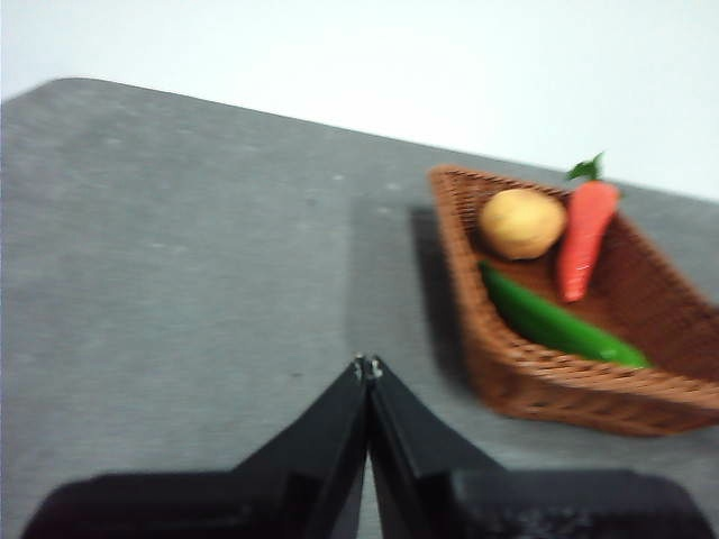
[request] Please identify whether the wicker basket located at (563, 387) or the potato is farther from the gripper's fingertips.
[reply] The potato.
[request] Compare the carrot and the pepper: which one is closer to the gripper's fingertips?
[reply] The pepper.
